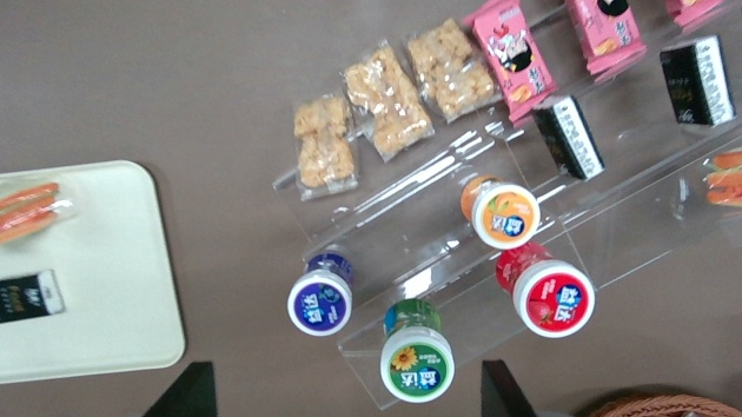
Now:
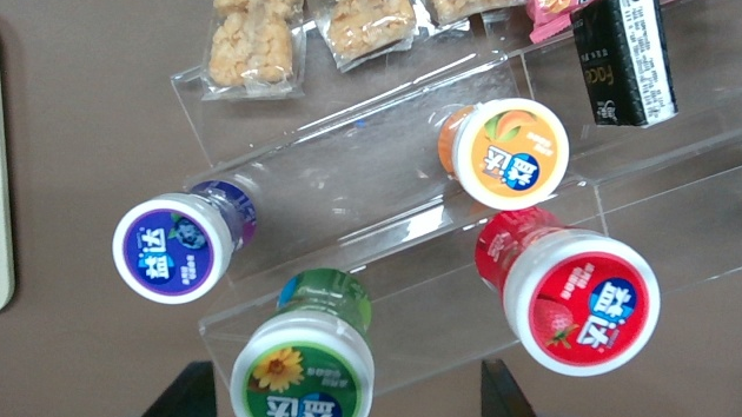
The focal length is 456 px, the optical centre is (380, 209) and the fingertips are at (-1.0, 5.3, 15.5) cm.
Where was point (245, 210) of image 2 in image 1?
[347, 269]
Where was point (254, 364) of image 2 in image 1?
[392, 358]
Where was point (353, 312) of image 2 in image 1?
[432, 322]
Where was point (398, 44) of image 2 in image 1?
[422, 137]
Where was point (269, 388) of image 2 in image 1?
[401, 369]
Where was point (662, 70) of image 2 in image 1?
[589, 145]
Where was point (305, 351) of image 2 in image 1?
[416, 347]
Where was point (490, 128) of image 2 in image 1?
[491, 205]
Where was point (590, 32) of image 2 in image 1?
[543, 125]
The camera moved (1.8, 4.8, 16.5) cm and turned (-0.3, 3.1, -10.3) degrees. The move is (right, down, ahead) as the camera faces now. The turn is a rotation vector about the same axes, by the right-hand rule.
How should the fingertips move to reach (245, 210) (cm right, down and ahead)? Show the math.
In image 1: (347, 269)
Lens distortion: small
With the camera's turn undone = (347, 269) rotated by (0.3, -3.1, 10.3) degrees = (312, 258)
Shift in x = 312 - 245 = 67 px
Pixels from centre = 312 - 380 = -68 px
Depth = (focal length * move right - pixels from centre * move ahead) / shift = (456 * 1.8 - (-68) * 16.5) / 67 = (820.8 - (-1122)) / 67 = 1942.8 / 67 = 29.0 cm
Right of the camera = (x - centre x) * depth / focal length = (245 - 380) * 29.0 / 456 = -8.6 cm
Down from the camera = (y - centre y) * depth / focal length = (210 - 209) * 29.0 / 456 = 0.1 cm
From the fingertips = (right, down, depth) - fingertips = (-8.6, 0.1, 29.0) - (-1.0, 5.3, 15.5) = (-7.6, -5.2, 13.5) cm
Is that point where the fingertips would close? no
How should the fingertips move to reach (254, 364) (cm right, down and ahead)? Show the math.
In image 1: (392, 358)
Lens distortion: small
With the camera's turn undone = (392, 358) rotated by (0.3, -3.1, 10.3) degrees = (341, 353)
Shift in x = 341 - 254 = 87 px
Pixels from centre = 341 - 380 = -39 px
Depth = (focal length * move right - pixels from centre * move ahead) / shift = (456 * 1.8 - (-39) * 16.5) / 87 = (820.8 - (-643.5)) / 87 = 1464.3 / 87 = 16.8 cm
Right of the camera = (x - centre x) * depth / focal length = (254 - 380) * 16.8 / 456 = -4.6 cm
Down from the camera = (y - centre y) * depth / focal length = (364 - 209) * 16.8 / 456 = 5.7 cm
From the fingertips = (right, down, depth) - fingertips = (-4.6, 5.7, 16.8) - (-1.0, 5.3, 15.5) = (-3.6, 0.4, 1.3) cm
Is that point where the fingertips would close? maybe
